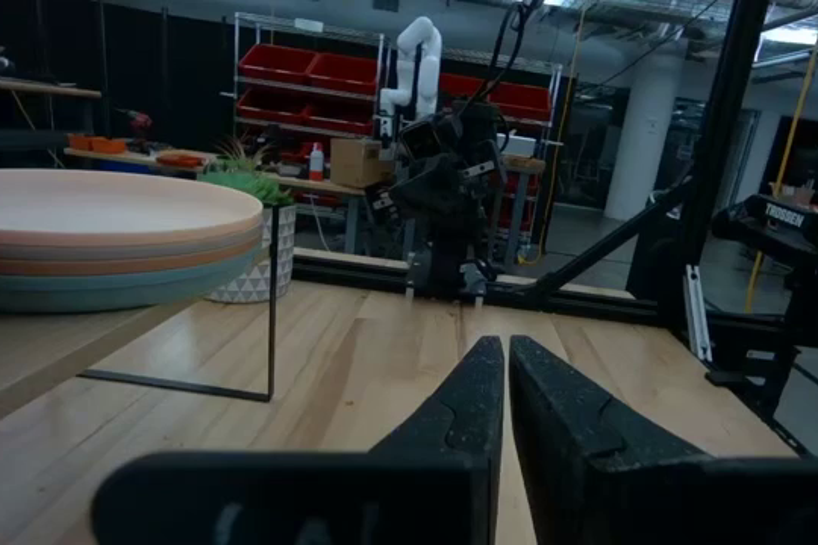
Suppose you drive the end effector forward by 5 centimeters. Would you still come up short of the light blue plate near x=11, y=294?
yes
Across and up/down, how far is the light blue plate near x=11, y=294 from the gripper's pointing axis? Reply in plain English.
Move 21.6 centimeters to the left and 2.6 centimeters down.
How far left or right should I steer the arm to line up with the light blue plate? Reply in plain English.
Approximately 21.6 centimeters to the left.
